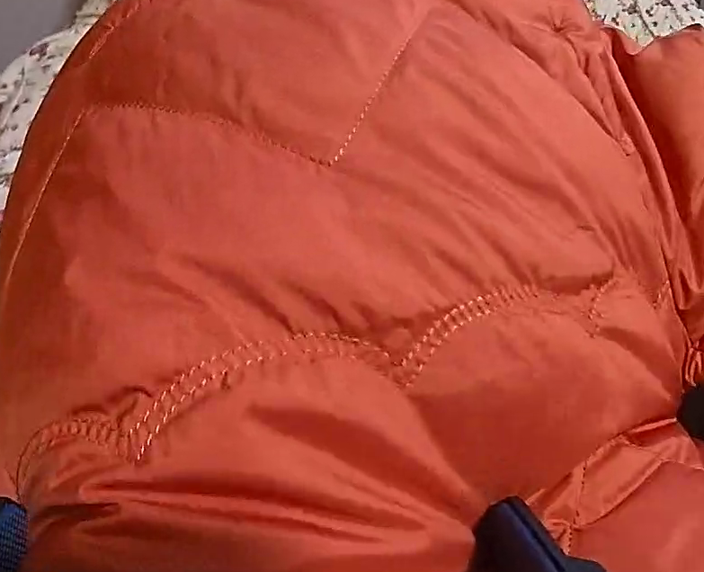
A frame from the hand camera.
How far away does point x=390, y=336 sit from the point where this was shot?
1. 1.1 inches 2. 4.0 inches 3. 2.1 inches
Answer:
2
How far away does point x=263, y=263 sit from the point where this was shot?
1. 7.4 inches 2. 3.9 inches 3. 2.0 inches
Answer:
2
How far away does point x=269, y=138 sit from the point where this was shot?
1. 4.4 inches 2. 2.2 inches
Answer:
1
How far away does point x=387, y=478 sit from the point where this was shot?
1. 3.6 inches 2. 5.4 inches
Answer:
1
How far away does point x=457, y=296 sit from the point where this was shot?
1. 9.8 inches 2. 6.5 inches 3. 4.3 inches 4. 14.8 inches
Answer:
3
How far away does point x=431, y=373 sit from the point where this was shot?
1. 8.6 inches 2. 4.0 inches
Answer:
2
